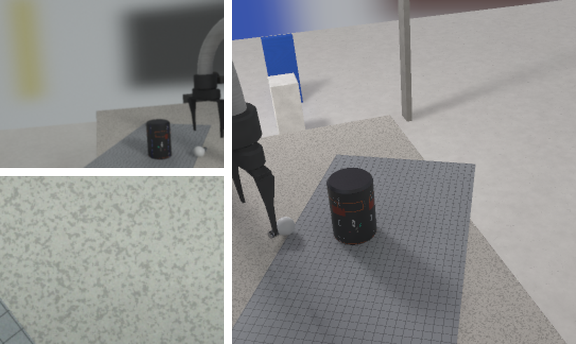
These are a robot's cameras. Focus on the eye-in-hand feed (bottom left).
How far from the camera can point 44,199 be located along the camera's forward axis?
0.208m

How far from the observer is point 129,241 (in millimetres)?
210

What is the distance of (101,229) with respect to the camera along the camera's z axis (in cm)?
20.9

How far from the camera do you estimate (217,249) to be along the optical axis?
0.212 m

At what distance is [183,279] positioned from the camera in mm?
211
